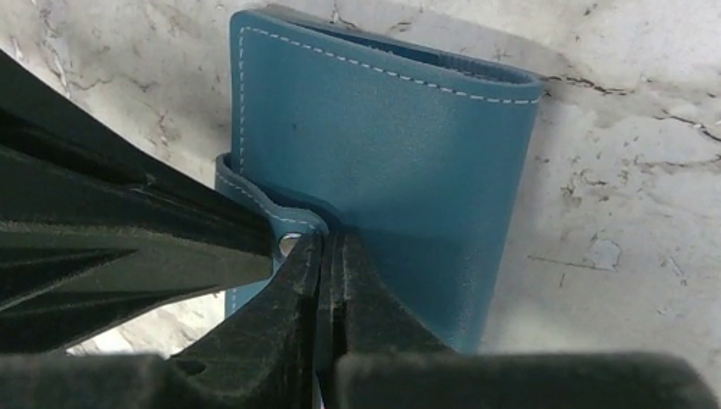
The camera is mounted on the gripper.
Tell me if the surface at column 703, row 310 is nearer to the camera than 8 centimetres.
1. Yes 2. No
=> 2
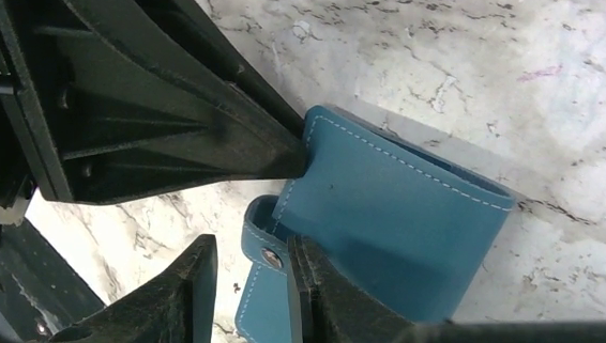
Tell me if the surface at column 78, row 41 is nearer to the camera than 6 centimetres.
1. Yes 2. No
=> 2
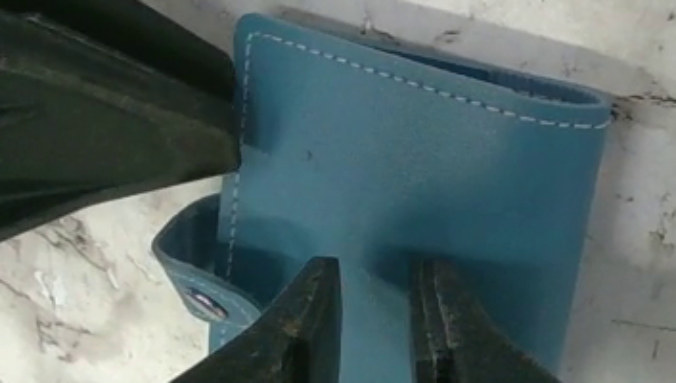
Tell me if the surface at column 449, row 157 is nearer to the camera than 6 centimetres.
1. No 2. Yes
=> 1
